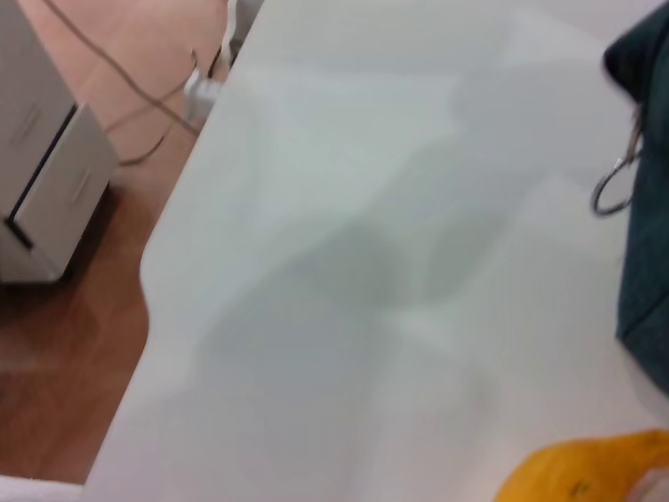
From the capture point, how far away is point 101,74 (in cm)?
207.9

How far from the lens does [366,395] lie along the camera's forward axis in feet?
0.977

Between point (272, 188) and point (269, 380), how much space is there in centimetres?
12.3

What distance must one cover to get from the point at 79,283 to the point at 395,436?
55.68 inches

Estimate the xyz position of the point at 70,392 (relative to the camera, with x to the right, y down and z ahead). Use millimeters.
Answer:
(-521, 280, 1382)

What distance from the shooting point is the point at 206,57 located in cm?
205.0

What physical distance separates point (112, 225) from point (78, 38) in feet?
2.812

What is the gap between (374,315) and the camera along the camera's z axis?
0.324 metres

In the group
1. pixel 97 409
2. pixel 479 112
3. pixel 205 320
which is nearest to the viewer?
pixel 205 320

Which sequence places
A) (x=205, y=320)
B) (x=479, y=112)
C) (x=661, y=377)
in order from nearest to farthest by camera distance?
1. (x=661, y=377)
2. (x=205, y=320)
3. (x=479, y=112)

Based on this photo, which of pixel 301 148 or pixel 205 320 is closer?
pixel 205 320

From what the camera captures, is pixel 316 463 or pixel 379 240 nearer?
pixel 316 463

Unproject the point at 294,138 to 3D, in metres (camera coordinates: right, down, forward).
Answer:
(-0.024, -0.067, 0.413)

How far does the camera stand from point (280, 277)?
346 millimetres

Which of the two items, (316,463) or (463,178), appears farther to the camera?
(463,178)

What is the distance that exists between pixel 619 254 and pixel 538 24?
19.4cm

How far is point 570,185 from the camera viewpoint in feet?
1.179

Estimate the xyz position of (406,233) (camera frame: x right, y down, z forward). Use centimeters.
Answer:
(3.7, -0.9, 35.3)

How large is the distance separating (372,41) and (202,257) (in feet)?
0.656

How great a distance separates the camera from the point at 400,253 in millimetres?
346

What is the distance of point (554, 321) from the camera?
309mm

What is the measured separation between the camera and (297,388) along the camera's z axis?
0.999 ft

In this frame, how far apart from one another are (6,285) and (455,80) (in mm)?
1447
